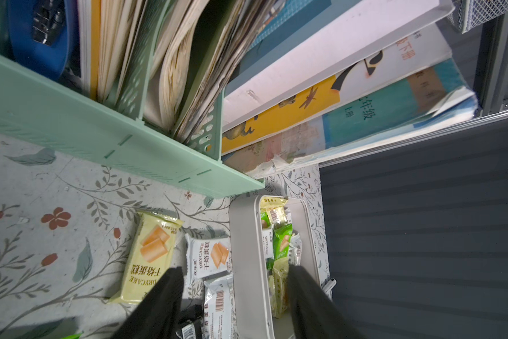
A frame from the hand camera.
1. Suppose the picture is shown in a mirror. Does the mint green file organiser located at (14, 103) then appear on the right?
yes
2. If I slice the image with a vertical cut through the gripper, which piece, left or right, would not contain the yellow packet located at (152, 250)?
right
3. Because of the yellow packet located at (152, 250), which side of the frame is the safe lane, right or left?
right
